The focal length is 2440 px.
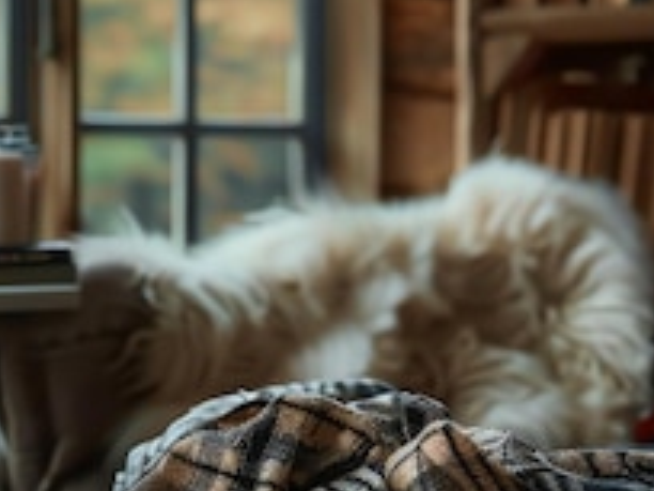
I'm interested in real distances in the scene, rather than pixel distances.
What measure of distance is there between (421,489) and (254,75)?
2.67 m

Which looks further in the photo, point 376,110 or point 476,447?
point 376,110

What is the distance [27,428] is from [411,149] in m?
1.27

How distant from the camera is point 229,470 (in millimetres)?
1586

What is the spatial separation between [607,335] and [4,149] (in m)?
0.86

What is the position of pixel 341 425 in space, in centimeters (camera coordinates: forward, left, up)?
(162, -1, -12)

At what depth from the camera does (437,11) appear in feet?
13.7

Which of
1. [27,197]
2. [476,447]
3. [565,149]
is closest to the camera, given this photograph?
[476,447]

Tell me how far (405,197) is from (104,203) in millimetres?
562

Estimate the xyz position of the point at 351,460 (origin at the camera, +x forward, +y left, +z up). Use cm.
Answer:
(161, -2, -14)

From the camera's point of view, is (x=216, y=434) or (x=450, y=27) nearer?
(x=216, y=434)

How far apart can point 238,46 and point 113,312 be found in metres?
1.03

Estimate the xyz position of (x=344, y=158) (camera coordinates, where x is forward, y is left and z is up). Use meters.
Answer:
(4.21, -0.03, 0.15)

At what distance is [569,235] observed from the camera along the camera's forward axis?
11.3ft

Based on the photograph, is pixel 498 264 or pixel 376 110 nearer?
pixel 498 264

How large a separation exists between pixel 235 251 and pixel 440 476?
1.88 m

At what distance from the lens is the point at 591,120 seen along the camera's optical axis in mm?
3803

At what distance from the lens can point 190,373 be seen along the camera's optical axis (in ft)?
10.4

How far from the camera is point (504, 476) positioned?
1.51 meters

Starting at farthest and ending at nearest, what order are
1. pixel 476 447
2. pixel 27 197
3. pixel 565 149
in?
pixel 565 149, pixel 27 197, pixel 476 447

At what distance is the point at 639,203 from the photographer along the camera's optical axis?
12.5ft

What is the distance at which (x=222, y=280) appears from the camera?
10.7 feet

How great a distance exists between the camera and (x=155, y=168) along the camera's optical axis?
4000 millimetres
